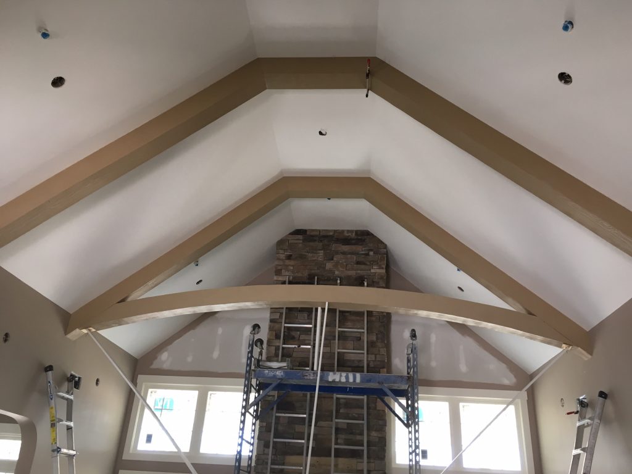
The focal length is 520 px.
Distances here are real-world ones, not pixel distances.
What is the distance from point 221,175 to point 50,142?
1.71m

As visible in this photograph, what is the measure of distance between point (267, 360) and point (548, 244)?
11.7 ft

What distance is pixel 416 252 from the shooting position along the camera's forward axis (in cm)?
633

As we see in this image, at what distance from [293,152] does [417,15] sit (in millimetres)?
2270

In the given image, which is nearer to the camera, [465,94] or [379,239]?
[465,94]

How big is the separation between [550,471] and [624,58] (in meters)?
4.59

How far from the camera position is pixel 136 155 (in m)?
4.07

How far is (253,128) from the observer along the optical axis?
4.99m

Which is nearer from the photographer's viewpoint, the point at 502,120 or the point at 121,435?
the point at 502,120

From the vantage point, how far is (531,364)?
247 inches

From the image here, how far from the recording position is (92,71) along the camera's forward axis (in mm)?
3473

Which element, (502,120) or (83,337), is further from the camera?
(83,337)

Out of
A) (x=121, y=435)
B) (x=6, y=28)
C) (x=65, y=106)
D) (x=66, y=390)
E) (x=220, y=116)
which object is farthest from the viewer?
(x=121, y=435)

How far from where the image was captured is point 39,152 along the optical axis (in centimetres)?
372

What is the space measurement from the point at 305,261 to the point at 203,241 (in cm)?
197

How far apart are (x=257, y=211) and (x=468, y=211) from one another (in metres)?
2.30

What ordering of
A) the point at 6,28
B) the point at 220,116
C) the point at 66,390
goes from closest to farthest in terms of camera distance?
the point at 6,28 → the point at 220,116 → the point at 66,390

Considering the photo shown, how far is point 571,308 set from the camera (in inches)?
192

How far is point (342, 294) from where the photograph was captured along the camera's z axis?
15.8ft

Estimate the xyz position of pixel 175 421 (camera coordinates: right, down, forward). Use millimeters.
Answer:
(-1786, 2351, 6633)

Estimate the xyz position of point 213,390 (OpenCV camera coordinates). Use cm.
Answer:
(-133, 198, 675)

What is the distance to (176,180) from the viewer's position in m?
4.80

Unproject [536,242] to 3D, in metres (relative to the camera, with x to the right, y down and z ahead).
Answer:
(1.92, 0.05, 4.55)
